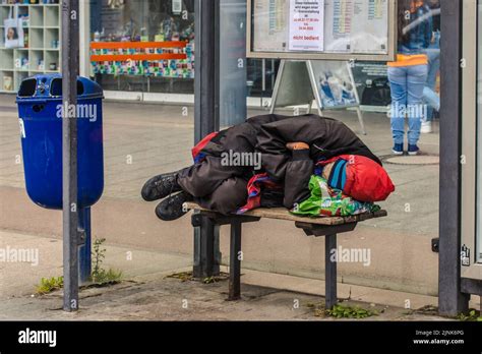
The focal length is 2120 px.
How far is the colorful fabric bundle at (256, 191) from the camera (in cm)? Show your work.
Edge pixels: (236, 213), (281, 187)
Actual size ≈ 31.0 cm
Size in the image = sqrt((281 - 236)^2 + (213 - 187)^2) = 52 px
Depth = focal length * actual size / size in the image = 2120 * 31.0 / 52 = 1263.8 cm
